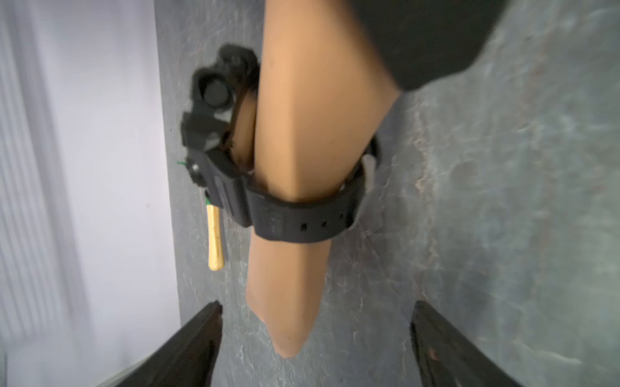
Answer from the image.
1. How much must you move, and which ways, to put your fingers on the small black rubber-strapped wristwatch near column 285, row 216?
0.9 centimeters left / 5.1 centimeters up / 0.6 centimeters back
